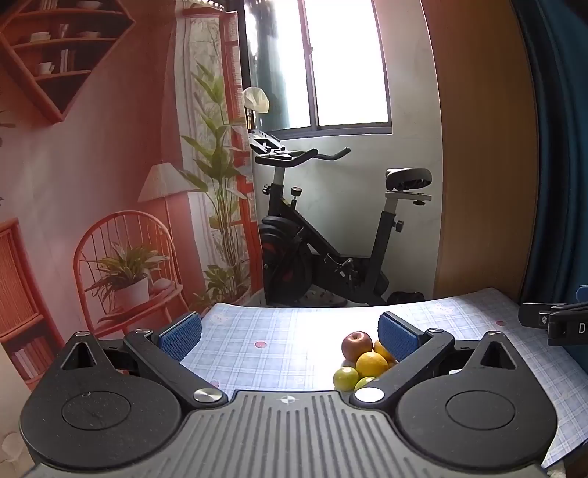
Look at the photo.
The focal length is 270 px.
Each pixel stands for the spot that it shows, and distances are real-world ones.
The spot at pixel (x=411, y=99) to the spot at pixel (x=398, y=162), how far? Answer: 35.0 centimeters.
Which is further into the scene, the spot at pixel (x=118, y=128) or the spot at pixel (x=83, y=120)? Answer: The spot at pixel (x=118, y=128).
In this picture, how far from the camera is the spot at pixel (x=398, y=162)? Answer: 128.2 centimeters.
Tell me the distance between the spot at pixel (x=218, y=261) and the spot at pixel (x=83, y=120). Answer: 81.0 centimeters.
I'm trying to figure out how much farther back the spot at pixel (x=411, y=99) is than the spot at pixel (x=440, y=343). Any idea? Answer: 107.3 centimeters.
